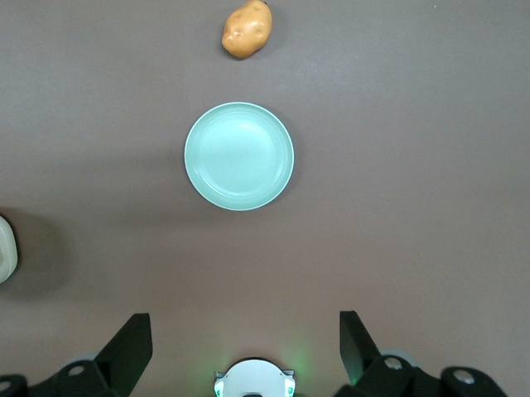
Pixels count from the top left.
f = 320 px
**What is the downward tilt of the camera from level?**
around 74°

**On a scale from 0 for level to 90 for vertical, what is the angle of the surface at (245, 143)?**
around 0°

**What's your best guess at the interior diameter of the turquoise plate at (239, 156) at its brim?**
around 183 mm

